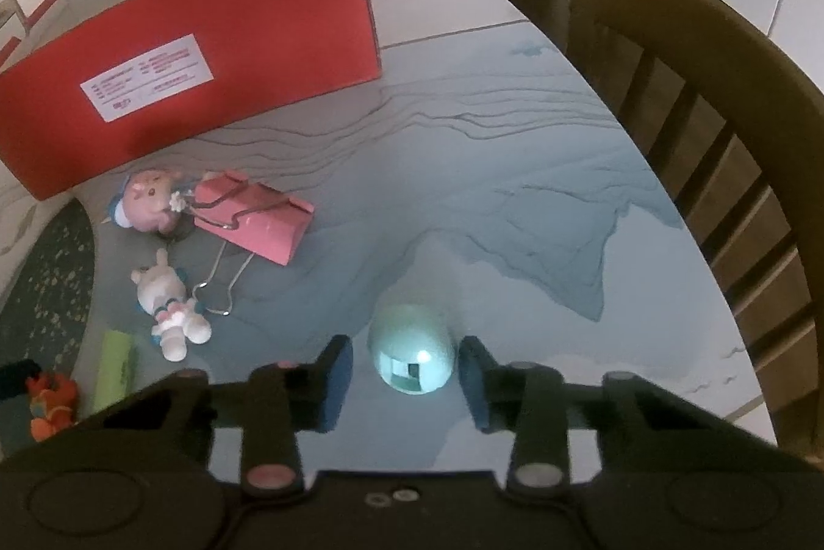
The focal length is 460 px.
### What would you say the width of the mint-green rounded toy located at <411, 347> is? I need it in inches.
Something like 1.0 in.

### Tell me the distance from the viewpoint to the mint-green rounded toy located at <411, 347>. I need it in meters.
The depth is 0.130 m.

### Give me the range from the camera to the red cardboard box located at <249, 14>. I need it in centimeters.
The depth is 21.8 cm.

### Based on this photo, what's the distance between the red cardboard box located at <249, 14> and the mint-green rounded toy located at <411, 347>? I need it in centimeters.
That's roughly 19.8 cm.

